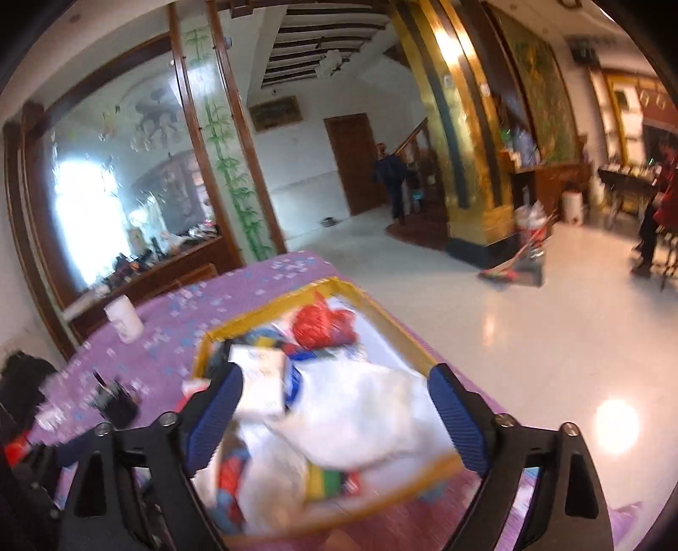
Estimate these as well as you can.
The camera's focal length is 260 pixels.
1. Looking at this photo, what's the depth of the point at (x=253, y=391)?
~19.7 cm
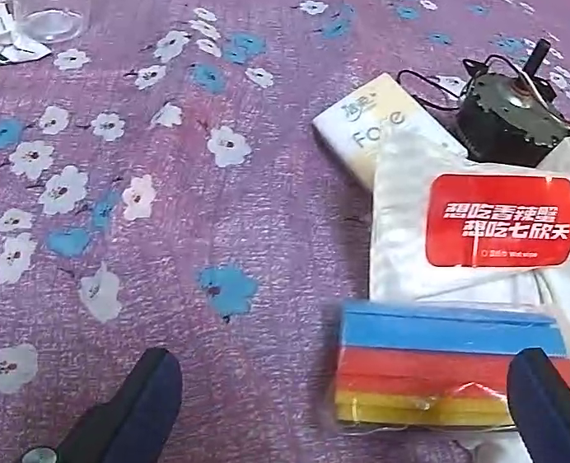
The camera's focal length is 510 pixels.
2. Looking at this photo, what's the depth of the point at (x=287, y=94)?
~28.8 cm
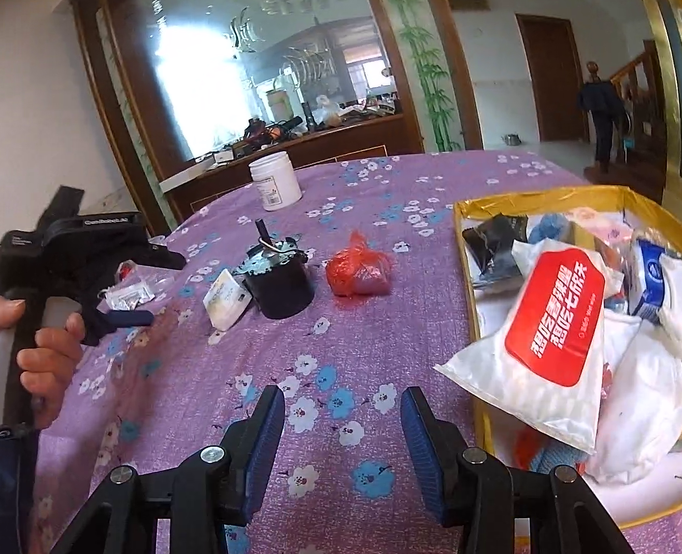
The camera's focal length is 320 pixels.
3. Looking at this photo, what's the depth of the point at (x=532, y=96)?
~347.4 cm
